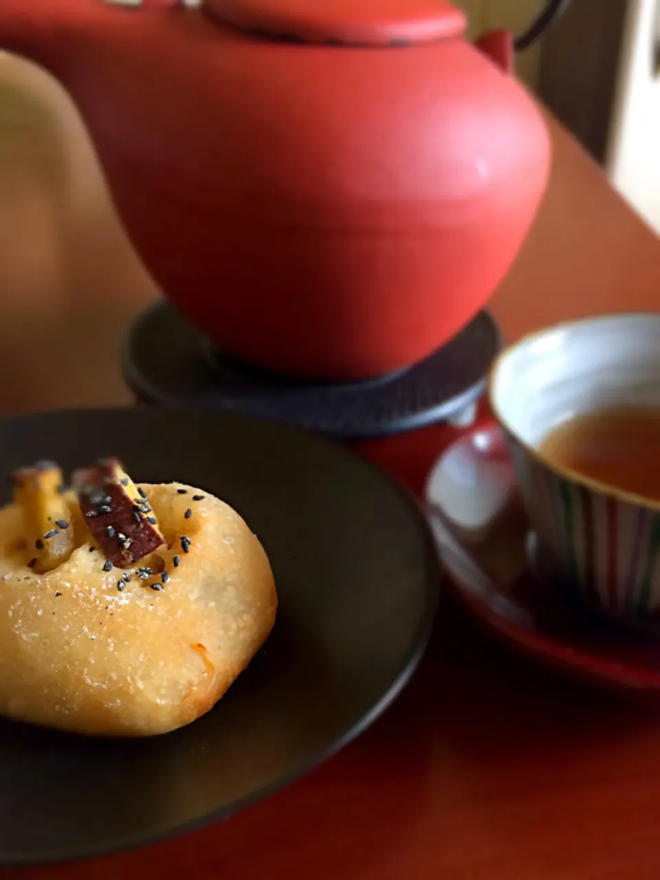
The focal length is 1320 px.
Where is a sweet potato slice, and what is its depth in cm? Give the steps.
Location: (44, 515)
Edges: (37, 462), (53, 568)
Apparent size = √((53 − 37)² + (568 − 462)²) = 107 px
Actual size ≈ 2.8 cm
Distance = focal length × actual size ÷ apparent size = 1320 × 2.8 ÷ 107 = 34.5 cm
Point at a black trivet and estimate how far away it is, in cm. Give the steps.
Location: (302, 402)
Edges: (123, 368), (480, 392)
Apparent size = √((480 − 123)² + (392 − 368)²) = 358 px
Actual size ≈ 12.7 cm
Distance = focal length × actual size ÷ apparent size = 1320 × 12.7 ÷ 358 = 46.8 cm
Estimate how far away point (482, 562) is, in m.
0.39
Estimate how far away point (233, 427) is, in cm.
41.5
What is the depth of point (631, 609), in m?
0.36
